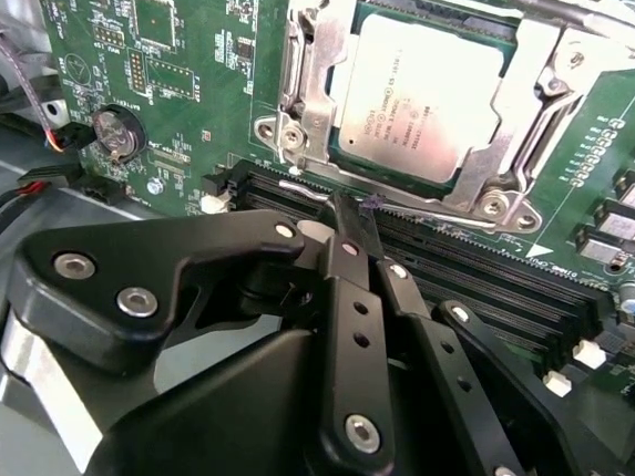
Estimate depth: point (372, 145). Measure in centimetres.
13.8

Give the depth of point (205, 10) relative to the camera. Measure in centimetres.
14.0

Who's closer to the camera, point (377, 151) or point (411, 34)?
point (411, 34)

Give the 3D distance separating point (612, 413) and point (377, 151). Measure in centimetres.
14.0

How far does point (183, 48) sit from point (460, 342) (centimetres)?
13.0

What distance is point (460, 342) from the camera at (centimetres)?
11.0

